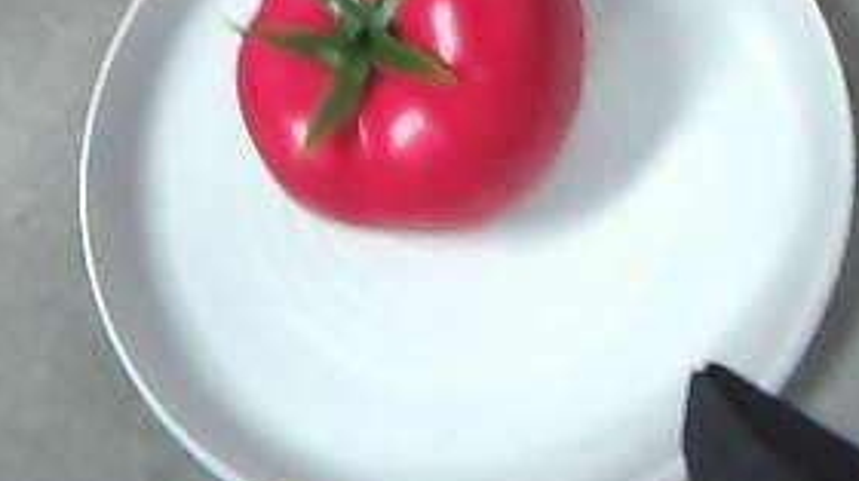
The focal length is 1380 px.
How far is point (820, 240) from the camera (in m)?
0.30
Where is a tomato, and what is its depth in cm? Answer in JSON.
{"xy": [412, 56], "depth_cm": 28.9}
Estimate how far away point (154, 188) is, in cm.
36.5
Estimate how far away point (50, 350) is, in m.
0.36
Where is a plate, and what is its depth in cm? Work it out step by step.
Position in the image: (667, 332)
Edges: (81, 180), (854, 180)
Apparent size = 854 - 81 = 773 px
Physical size ~ 18.5 cm
Depth = focal length * physical size / apparent size = 1380 * 18.5 / 773 = 33.0 cm
